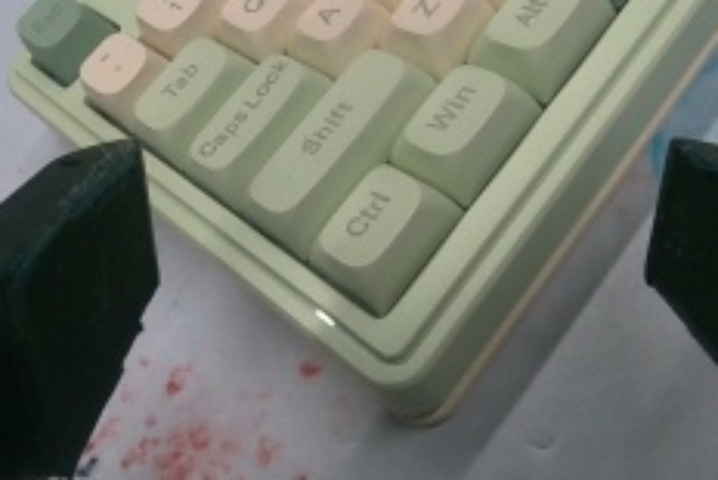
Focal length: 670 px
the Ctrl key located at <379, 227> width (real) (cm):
2.2
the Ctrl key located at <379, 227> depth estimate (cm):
10.9
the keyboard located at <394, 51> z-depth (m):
0.129
